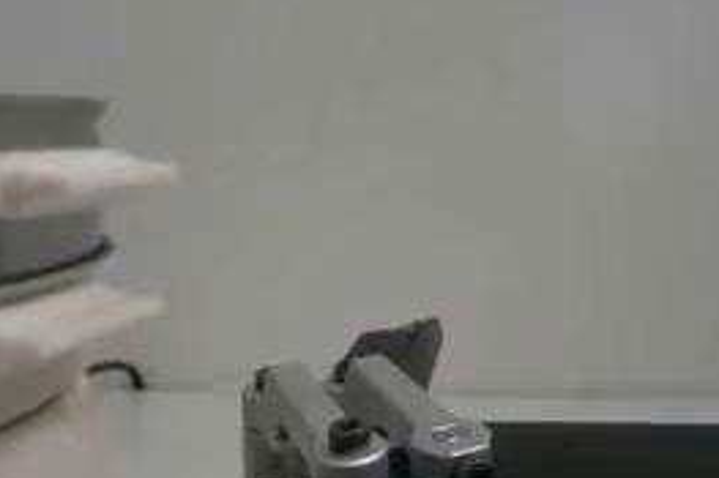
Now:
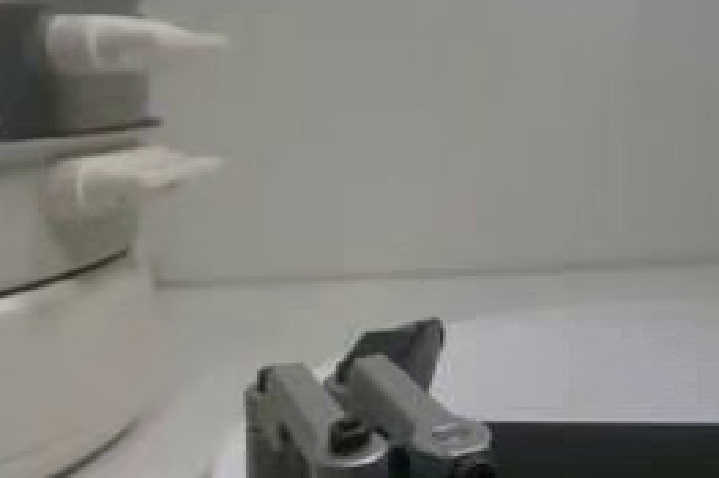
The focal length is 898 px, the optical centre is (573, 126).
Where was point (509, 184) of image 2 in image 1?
[527, 299]
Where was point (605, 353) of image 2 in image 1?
out of view
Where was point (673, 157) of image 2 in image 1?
[708, 279]
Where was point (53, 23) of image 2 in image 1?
out of view
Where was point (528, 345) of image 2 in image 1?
out of view
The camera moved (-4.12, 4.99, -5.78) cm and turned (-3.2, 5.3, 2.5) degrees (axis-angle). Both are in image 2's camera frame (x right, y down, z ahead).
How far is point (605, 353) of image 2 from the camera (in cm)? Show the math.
In image 1: out of view, so can't triangulate
Depth by eye ≈ 49.0 cm
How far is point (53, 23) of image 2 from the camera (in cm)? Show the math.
In image 1: out of view, so can't triangulate
Depth by eye ≈ 36.4 cm
